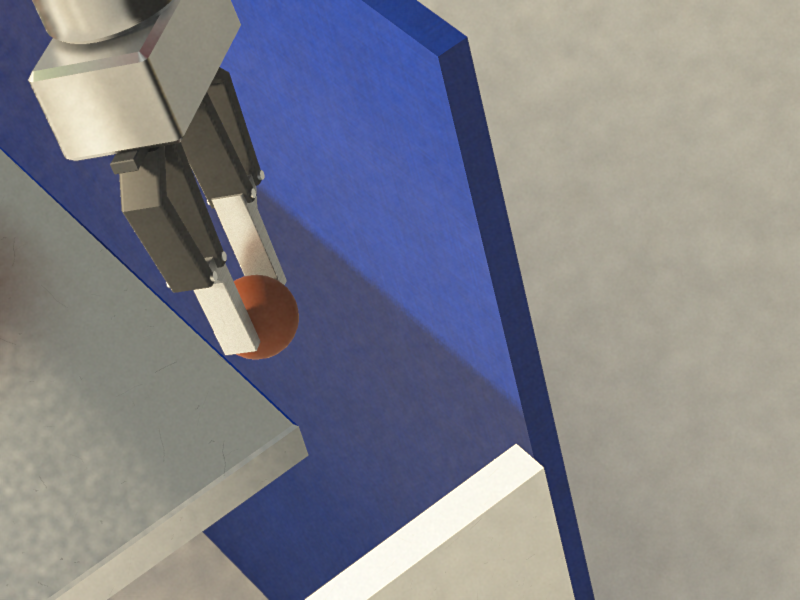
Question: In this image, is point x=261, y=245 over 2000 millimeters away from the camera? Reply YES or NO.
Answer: NO

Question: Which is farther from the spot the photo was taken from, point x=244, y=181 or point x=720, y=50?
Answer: point x=720, y=50

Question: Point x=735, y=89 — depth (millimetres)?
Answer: 2806

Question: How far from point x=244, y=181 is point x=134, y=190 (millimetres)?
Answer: 86

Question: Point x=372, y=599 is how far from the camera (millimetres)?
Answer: 1143

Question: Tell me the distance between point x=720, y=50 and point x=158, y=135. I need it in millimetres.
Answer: 1829

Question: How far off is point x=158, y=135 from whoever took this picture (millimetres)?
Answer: 1094

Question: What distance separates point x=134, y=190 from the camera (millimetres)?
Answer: 1115

